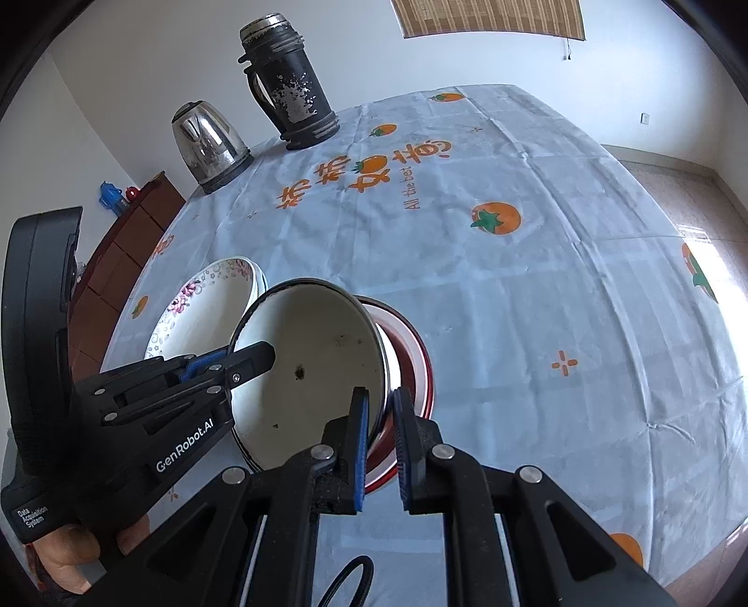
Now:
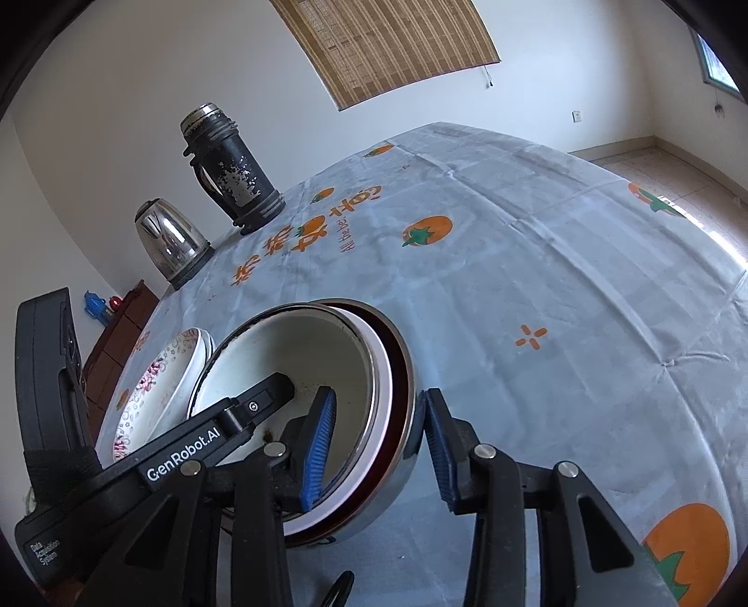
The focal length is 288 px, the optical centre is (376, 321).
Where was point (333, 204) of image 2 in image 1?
[396, 146]
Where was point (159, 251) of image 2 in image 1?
[192, 150]
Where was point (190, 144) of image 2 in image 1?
[249, 52]
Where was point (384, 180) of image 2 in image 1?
[454, 137]
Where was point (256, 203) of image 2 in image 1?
[310, 122]
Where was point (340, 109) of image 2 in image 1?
[406, 36]
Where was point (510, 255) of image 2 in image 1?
[566, 277]
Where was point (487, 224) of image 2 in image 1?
[552, 234]
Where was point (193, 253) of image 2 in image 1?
[229, 158]
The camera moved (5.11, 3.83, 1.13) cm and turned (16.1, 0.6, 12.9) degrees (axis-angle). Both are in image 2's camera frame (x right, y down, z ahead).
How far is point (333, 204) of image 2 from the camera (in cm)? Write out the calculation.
Match in image 1: (396, 146)
Lens distortion: too large to triangulate
Depth ≈ 46.3 cm
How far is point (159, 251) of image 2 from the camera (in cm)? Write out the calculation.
Match in image 1: (192, 150)
Lens distortion: too large to triangulate
Depth ≈ 57.2 cm
